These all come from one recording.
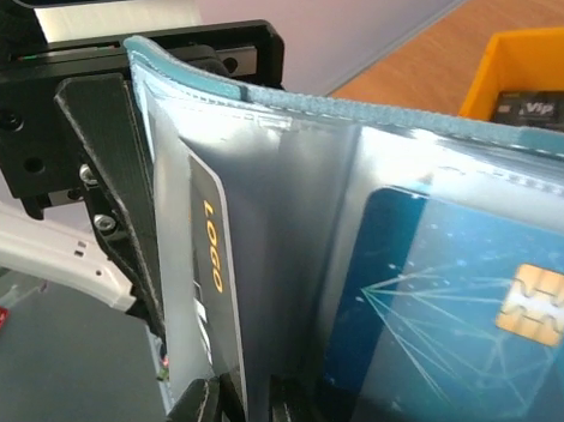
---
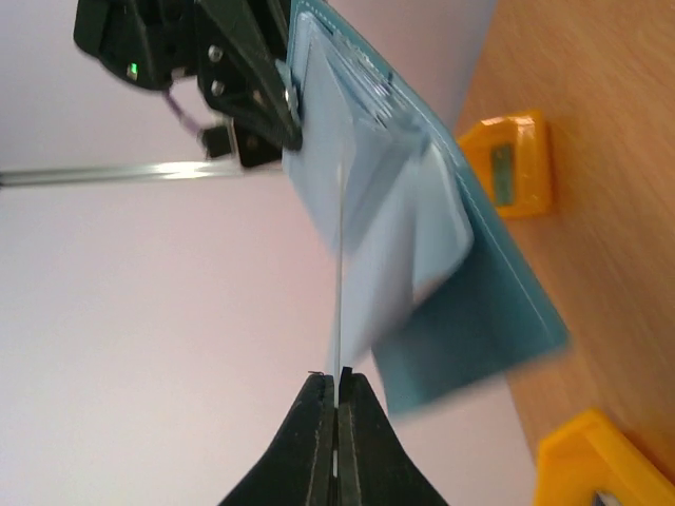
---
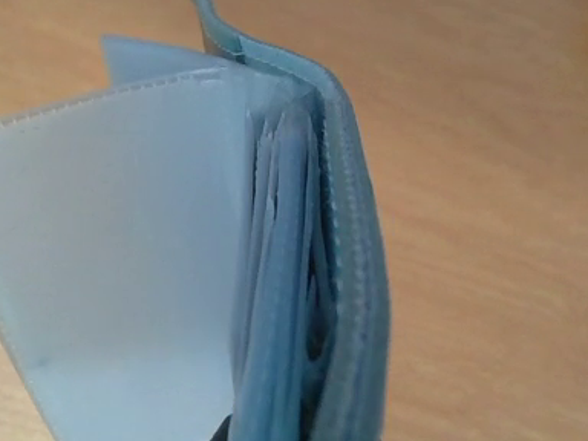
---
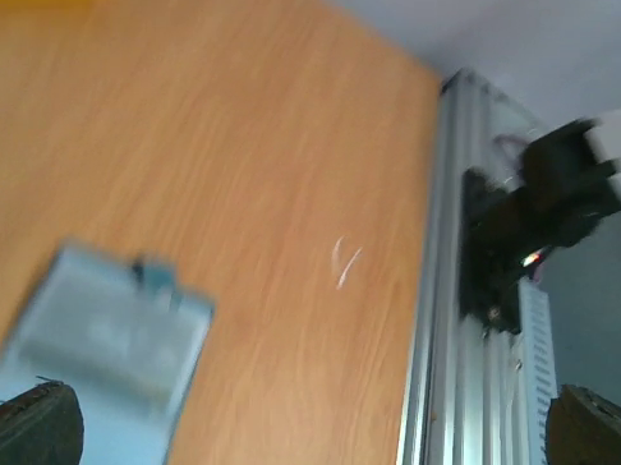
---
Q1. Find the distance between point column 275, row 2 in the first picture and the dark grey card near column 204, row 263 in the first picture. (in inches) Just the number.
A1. 26.1

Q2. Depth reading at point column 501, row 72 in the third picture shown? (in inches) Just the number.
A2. 15.4

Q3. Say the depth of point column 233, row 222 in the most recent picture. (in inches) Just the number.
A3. 15.0

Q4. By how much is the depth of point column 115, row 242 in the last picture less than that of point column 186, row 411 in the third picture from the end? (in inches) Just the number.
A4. 11.5

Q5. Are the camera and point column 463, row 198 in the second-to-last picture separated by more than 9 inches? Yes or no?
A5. Yes.

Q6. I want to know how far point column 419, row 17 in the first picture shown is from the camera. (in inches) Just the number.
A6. 31.3

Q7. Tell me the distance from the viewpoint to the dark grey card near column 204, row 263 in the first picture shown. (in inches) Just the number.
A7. 3.5

